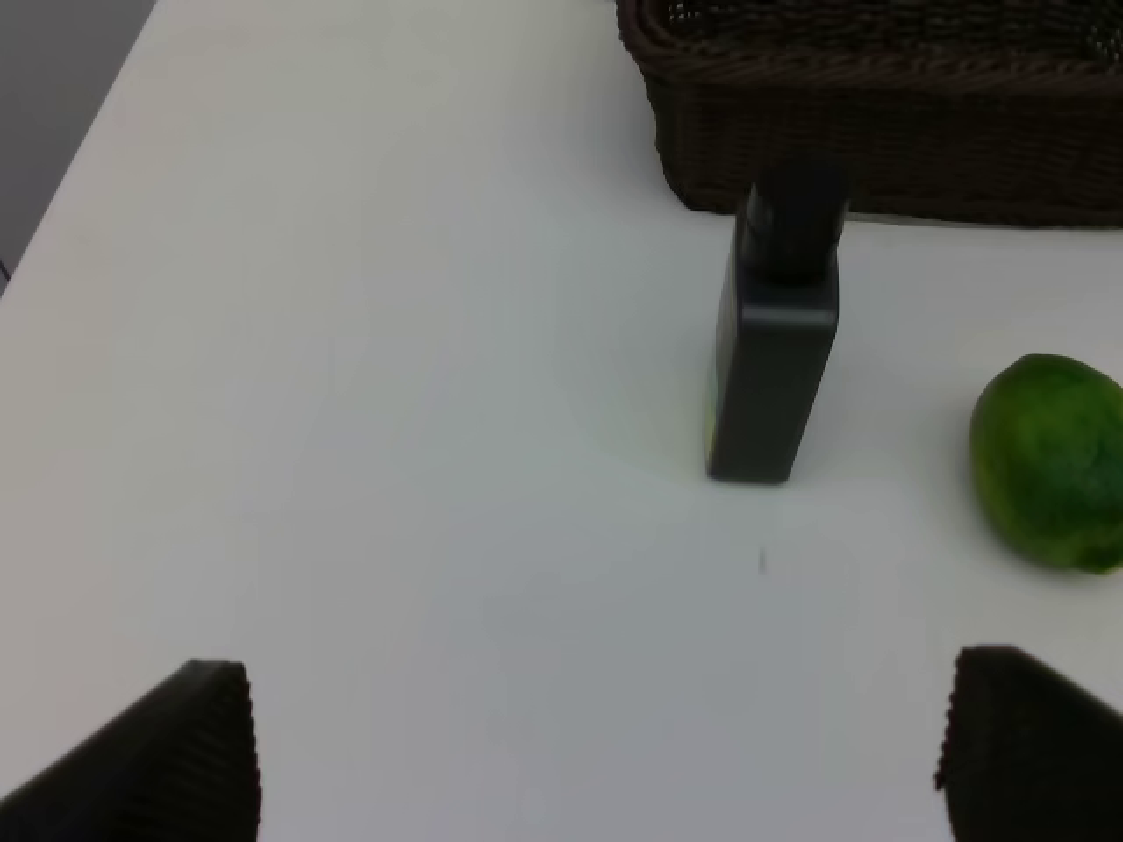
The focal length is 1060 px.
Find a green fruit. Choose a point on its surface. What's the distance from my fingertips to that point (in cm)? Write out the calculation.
Where the fingertips would meet: at (598, 686), depth ≈ 12.4 cm
Green fruit: at (1053, 460), depth ≈ 38.1 cm
Ahead = object depth − fingertip depth = 38.1 − 12.4 = 25.7 cm
Right of the fingertips ≈ 16.8 cm
Down from the fingertips ≈ -1.8 cm
Distance = √(ahead² + right² + down²) = √(25.7² + 16.8² + (-1.8)²) = 30.8 cm
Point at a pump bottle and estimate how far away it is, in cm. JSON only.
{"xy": [776, 353], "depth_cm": 35.8}
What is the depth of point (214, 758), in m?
0.11
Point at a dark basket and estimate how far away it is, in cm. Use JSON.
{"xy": [879, 123], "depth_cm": 46.3}
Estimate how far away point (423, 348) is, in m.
0.47
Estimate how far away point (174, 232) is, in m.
0.51
